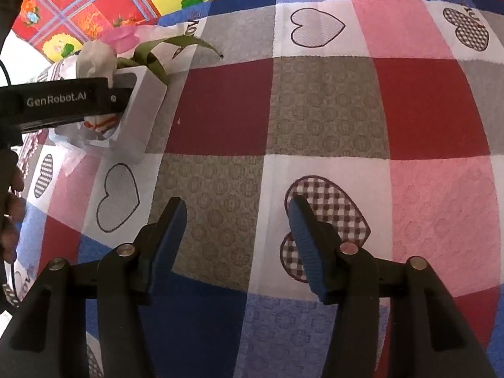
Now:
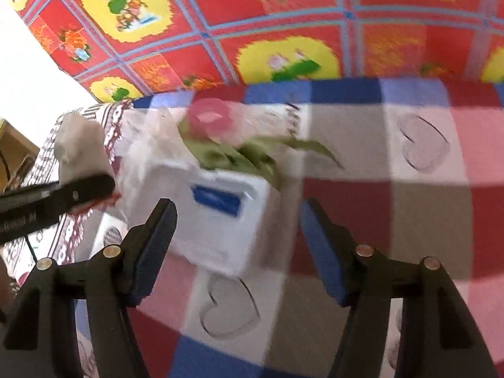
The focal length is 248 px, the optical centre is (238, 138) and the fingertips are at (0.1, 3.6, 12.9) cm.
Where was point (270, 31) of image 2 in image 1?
out of view
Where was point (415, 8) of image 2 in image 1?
out of view
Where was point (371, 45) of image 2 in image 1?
out of view
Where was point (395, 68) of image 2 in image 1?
out of view
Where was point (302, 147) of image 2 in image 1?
[191, 47]
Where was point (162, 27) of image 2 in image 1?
out of view
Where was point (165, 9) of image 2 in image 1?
out of view
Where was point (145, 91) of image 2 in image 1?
[85, 41]
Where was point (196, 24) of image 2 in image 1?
out of view
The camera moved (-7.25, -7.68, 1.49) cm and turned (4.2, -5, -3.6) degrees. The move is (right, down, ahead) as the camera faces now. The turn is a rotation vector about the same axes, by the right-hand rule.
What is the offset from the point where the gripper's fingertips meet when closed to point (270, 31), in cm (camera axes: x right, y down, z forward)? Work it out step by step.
In image 1: out of view, so can't triangulate
Depth: about 21.0 cm
Right of the camera: about 2.8 cm
Down from the camera: about -9.7 cm
From the fingertips = (right, down, depth) - fingertips = (2.8, -9.7, 21.0) - (0.1, 3.6, 12.9) = (2.7, -13.3, 8.1) cm
Between the fingers? no
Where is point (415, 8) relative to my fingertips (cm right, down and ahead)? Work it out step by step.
In image 1: out of view, so can't triangulate
Depth: about 14.1 cm
Right of the camera: about 14.3 cm
Down from the camera: about -10.5 cm
From the fingertips = (right, down, depth) - fingertips = (14.3, -10.5, 14.1) - (0.1, 3.6, 12.9) = (14.2, -14.1, 1.2) cm
Between the fingers? no
